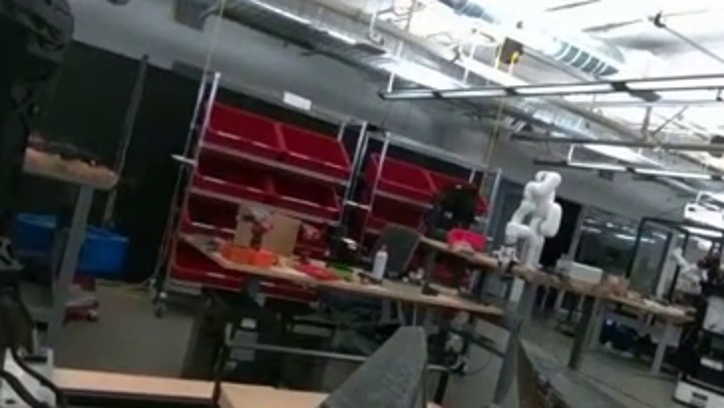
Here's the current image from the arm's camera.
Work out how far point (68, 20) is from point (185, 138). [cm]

343.4

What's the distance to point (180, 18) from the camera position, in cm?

493.7

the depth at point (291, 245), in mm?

3405

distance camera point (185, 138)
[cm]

396.0

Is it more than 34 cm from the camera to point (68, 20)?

yes

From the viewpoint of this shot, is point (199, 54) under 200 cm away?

no

